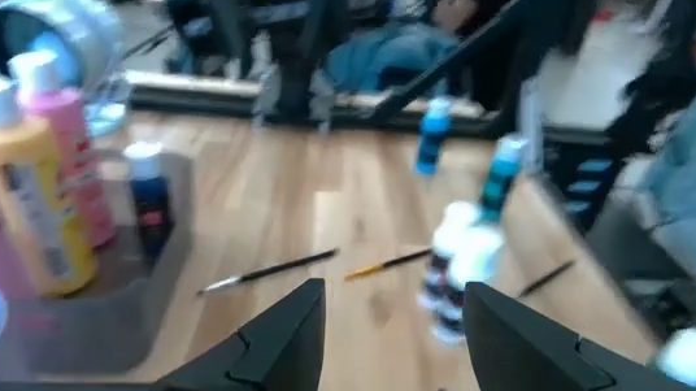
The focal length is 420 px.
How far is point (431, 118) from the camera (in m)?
0.563
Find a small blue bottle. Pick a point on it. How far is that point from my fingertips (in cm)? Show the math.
Where the fingertips would meet: pixel (396, 306), depth ≈ 11.0 cm
Small blue bottle: pixel (436, 118), depth ≈ 56.1 cm
Ahead = object depth - fingertip depth = 56.1 - 11.0 = 45.1 cm
Right of the fingertips ≈ 9.6 cm
Down from the fingertips ≈ -17.2 cm
Straight-line distance = √(ahead² + right² + down²) = √(45.1² + 9.6² + (-17.2)²) = 49.2 cm
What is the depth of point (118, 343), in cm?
27.9
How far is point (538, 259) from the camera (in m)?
0.468
